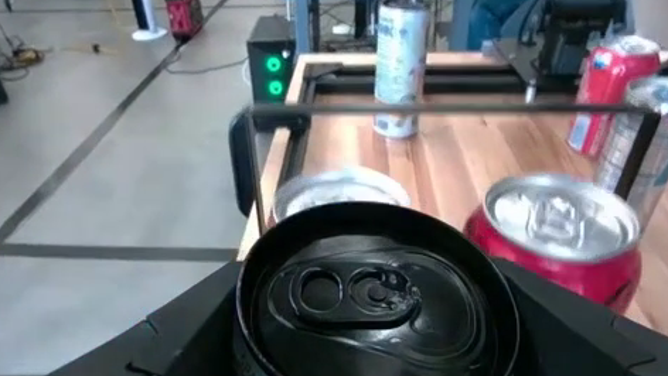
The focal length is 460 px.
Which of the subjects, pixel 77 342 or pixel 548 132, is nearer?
pixel 548 132

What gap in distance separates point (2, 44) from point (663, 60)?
436.6 cm

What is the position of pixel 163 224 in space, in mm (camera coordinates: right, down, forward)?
(-691, 147, 1837)

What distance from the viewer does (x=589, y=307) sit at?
0.260ft

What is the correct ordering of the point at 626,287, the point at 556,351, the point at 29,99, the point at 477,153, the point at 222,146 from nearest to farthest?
the point at 556,351, the point at 626,287, the point at 477,153, the point at 222,146, the point at 29,99

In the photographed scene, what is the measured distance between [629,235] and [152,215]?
1929 millimetres

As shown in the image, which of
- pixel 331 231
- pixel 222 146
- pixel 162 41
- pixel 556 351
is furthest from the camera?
pixel 162 41

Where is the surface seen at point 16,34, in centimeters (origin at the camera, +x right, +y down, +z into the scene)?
(-278.9, -134.7, 397.0)

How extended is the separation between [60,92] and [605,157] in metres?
3.339

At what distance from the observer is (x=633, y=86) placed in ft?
1.180

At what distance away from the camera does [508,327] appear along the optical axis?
3.47 inches

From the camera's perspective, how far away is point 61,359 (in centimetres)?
130.7

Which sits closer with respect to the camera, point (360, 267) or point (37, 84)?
point (360, 267)

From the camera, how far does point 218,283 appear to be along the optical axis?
3.57 inches

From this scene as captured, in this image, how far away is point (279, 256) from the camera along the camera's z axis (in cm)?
9.7

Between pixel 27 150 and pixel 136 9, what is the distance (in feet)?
6.182

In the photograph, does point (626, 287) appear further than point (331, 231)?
Yes

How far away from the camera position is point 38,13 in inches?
175.98

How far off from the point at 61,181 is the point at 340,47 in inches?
68.84

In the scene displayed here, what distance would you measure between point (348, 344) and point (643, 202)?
0.390 metres

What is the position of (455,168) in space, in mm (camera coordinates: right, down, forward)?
(135, -21, 519)

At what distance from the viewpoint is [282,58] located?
209.7cm

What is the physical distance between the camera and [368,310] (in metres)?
0.086
